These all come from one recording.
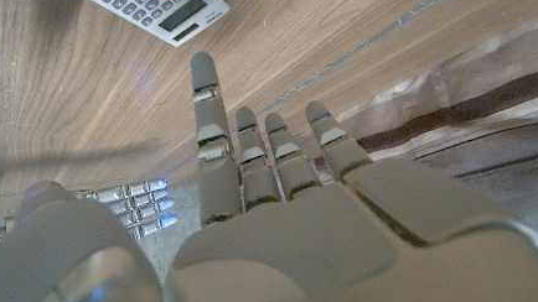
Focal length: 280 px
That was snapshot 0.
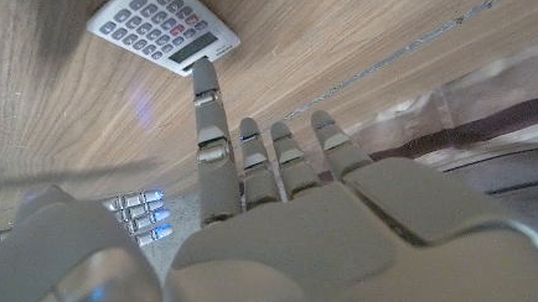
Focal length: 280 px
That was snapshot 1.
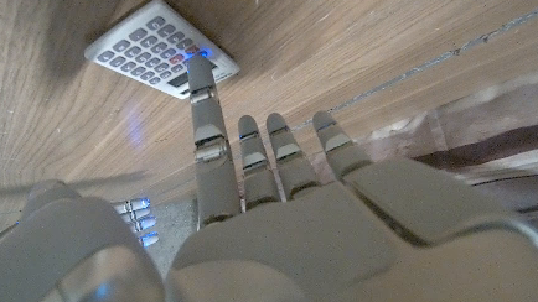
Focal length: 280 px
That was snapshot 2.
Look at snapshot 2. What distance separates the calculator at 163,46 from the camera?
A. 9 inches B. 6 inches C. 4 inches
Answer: B
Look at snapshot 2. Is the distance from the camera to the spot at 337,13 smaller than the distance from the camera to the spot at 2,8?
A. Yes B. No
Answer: B
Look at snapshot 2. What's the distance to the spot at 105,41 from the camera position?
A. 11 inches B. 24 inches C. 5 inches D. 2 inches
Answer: C
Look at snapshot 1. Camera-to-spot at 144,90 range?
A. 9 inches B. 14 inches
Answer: A
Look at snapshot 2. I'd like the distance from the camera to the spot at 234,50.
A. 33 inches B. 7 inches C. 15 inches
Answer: B
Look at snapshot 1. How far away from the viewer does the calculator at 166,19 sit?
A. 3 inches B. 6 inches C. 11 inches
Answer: B
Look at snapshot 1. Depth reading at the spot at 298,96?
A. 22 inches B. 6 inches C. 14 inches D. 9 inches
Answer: C
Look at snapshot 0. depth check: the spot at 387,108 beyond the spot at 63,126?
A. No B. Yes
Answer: B
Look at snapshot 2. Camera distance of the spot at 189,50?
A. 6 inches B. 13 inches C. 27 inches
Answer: A
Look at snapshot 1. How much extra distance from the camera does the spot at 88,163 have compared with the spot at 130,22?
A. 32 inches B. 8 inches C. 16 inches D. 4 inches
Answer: B
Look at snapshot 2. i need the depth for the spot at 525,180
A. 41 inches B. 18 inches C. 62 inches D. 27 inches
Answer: B
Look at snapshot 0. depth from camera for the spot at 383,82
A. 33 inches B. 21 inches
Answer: B
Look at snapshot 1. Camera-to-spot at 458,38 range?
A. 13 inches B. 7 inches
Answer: A
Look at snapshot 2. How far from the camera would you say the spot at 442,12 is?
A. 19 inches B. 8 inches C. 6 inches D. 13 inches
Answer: B
